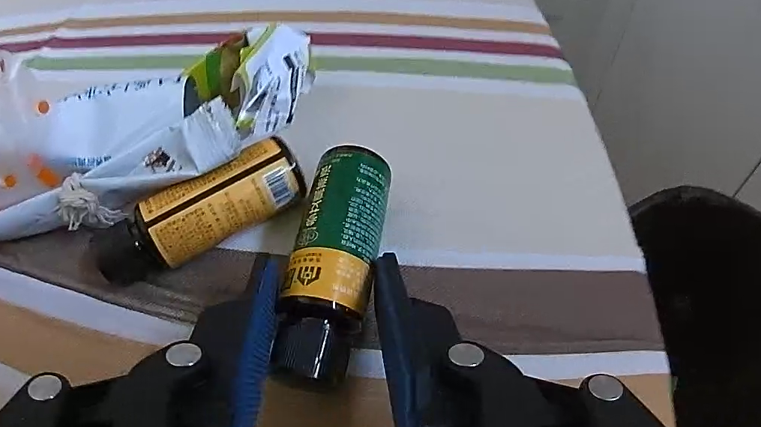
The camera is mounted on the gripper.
1. Measured side to side, is the small bottle @ (186, 219) larger than 0.9 cm? Write 1 for yes and 0 for no.
1
2. what depth is the small bottle @ (186, 219) at
Reply in plain English.
Estimated at 13.2 cm.
